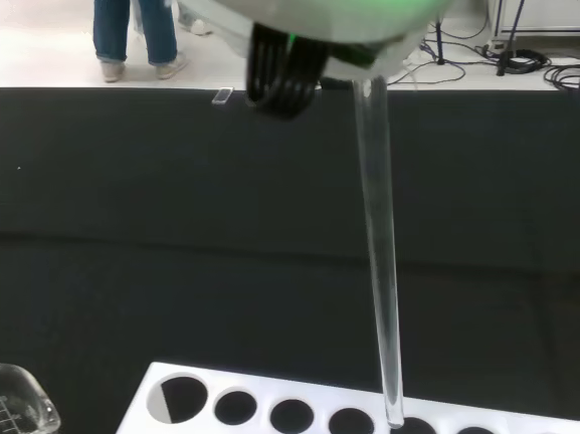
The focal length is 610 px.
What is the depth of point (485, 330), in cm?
45.2
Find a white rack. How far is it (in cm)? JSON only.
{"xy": [339, 427], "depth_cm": 30.5}
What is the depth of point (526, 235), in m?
0.533
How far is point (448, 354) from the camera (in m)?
0.437
